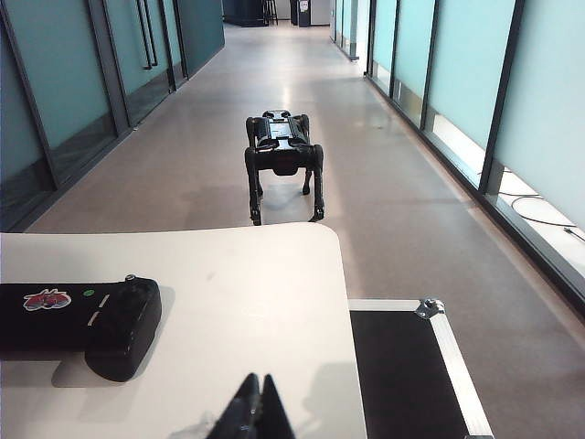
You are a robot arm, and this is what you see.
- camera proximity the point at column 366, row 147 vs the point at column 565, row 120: The point at column 565, row 120
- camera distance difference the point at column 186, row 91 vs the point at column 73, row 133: 1.94 metres
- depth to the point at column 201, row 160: 2.70 metres
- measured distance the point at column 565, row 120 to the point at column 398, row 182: 0.99 metres
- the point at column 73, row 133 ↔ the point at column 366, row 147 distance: 1.81 metres
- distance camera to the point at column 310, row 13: 6.97 metres
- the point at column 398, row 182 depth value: 2.36 metres
